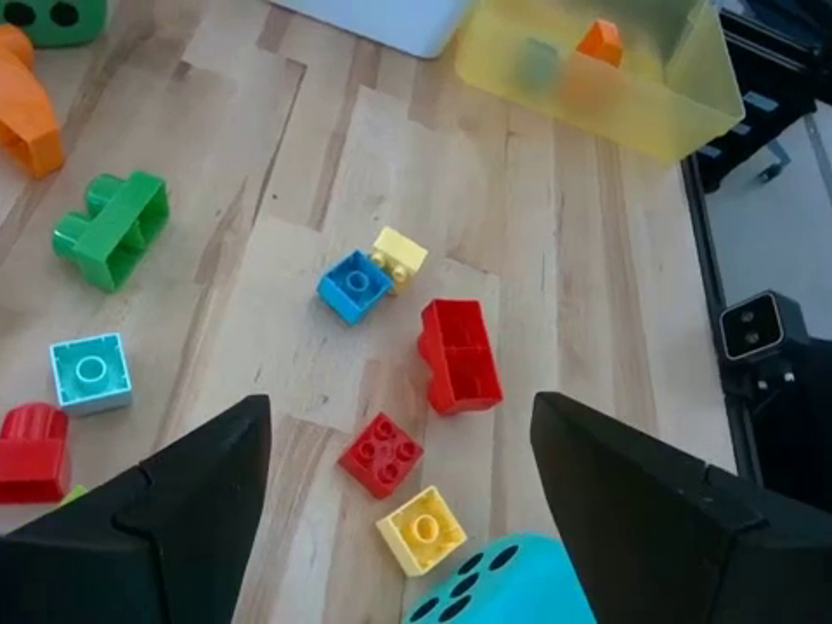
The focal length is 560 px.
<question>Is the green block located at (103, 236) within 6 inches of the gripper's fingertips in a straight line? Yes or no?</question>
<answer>no</answer>
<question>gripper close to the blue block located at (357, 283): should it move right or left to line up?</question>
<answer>left</answer>
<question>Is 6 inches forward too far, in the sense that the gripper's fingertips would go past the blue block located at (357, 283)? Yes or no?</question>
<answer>no</answer>
